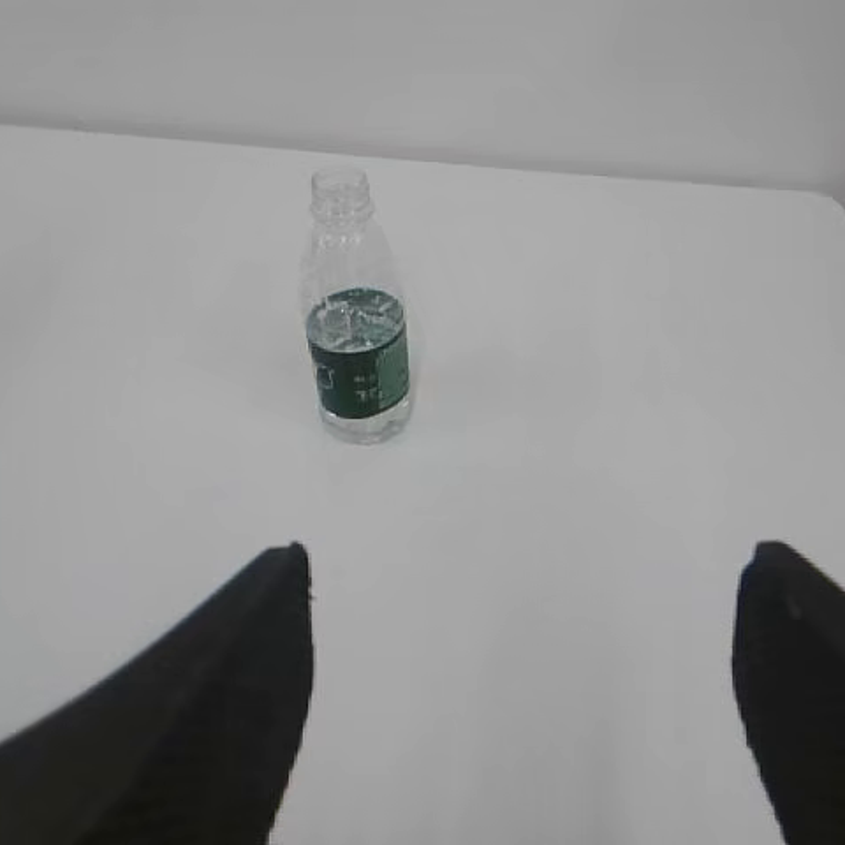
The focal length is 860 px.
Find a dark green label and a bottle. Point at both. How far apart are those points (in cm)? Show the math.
Dark green label: pixel (360, 386), depth ≈ 49.6 cm
Bottle: pixel (352, 303), depth ≈ 47.4 cm
Offset in the image plane ≈ 4.5 cm
Depth offset = 49.6 − 47.4 = 2.2 cm
Straight-line distance = √(offset in the image plane² + depth offset²) = √(4.5² + 2.2²) = 5.0 cm
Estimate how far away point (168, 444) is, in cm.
52.0
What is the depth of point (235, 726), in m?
0.089
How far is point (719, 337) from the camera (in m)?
0.631
